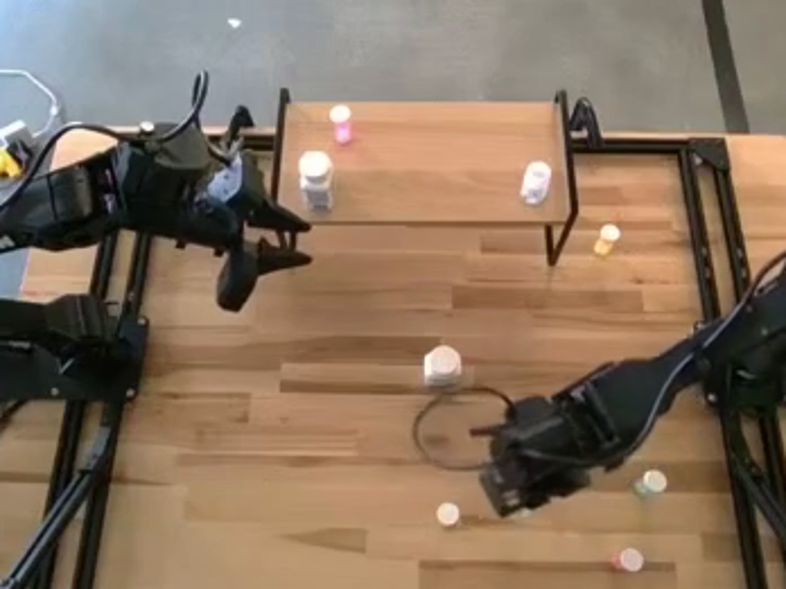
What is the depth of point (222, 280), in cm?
76.0
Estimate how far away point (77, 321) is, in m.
0.895
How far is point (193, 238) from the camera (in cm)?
76.5
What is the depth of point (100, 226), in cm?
69.3
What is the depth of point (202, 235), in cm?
76.4
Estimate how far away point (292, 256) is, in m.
0.807
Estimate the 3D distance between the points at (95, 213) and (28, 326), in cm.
25.2
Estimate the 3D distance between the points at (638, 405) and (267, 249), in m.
0.410
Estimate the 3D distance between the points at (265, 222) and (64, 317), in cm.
29.2
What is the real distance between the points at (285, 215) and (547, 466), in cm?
39.9
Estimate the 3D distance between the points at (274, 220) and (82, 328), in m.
0.289
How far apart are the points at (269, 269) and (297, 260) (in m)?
0.032
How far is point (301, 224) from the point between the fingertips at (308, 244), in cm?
2.5
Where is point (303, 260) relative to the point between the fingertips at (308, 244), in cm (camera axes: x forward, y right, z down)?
-2.3, -0.2, 1.8
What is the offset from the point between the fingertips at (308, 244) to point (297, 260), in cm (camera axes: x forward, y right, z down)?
-2.8, -0.9, 1.8
